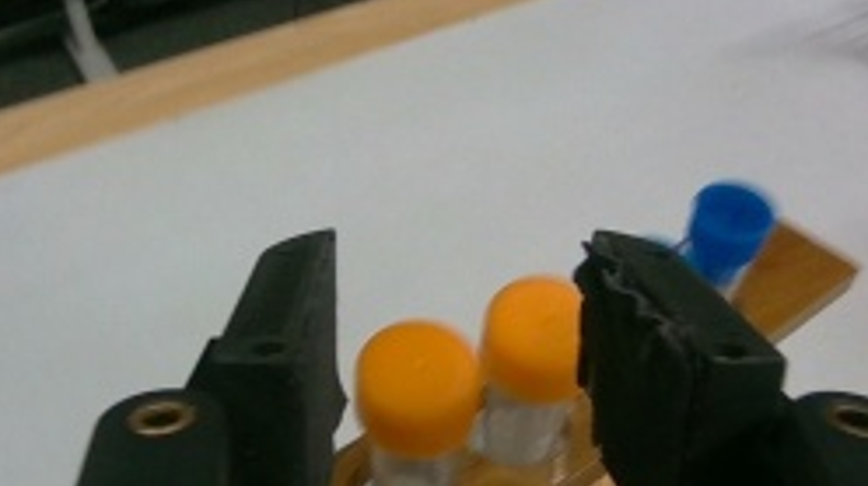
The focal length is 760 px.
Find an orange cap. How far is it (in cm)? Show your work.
Location: (414, 365)
Edge pixels: (420, 323), (420, 456)
Span in the image = 456 - 323 = 133 px
Actual span ≈ 2.2 cm
Distance from the camera = focal length * actual span / span in the image = 760 * 2.2 / 133 = 12.6 cm
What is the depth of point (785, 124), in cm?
39.3
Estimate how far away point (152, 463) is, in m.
0.07
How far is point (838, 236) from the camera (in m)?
0.33
